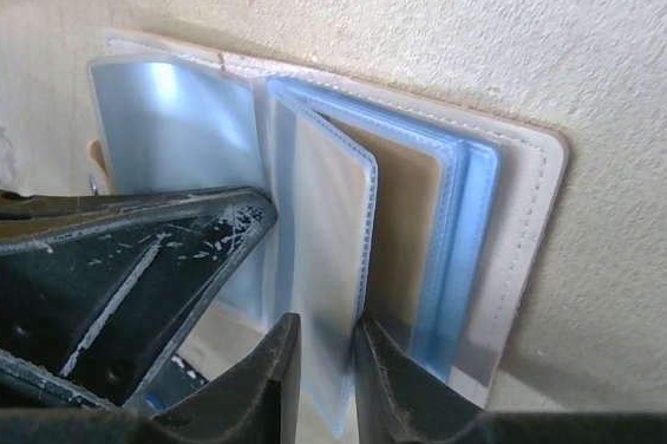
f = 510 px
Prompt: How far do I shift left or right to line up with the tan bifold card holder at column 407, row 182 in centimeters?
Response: 2.1 centimetres to the right

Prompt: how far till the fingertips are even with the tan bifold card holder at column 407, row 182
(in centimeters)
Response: 1.7 centimetres

